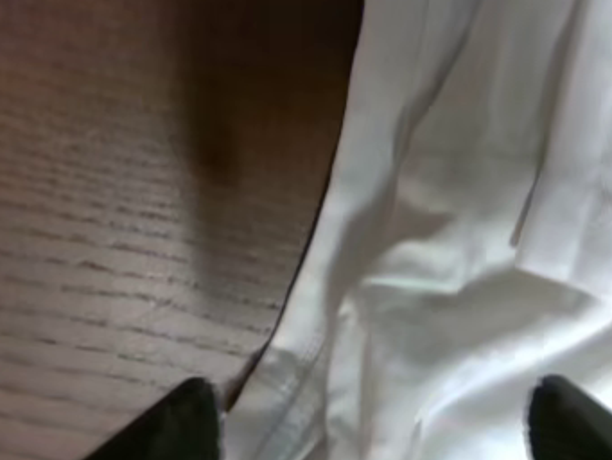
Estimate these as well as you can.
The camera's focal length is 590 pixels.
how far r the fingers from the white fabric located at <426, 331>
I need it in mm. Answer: 43
